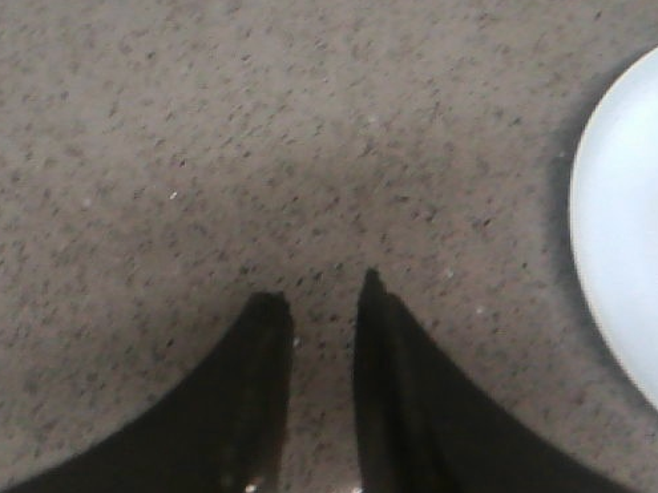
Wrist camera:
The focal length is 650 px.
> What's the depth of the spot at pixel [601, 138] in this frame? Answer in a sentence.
The camera sees the spot at pixel [601, 138] at a depth of 24.9 cm.
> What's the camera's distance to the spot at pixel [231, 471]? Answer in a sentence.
From where the picture was taken, the spot at pixel [231, 471] is about 6.6 cm away.
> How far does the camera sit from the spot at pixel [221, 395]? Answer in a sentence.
From the lens, the spot at pixel [221, 395] is about 8.0 cm away.
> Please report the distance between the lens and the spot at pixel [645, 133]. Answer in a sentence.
The camera is separated from the spot at pixel [645, 133] by 25.9 cm.
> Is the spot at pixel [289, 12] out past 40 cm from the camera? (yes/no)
no
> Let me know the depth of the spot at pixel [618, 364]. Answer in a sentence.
The spot at pixel [618, 364] is at a depth of 24.6 cm.
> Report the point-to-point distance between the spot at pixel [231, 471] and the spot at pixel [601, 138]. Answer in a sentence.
Between the spot at pixel [231, 471] and the spot at pixel [601, 138], the distance is 22.5 cm.
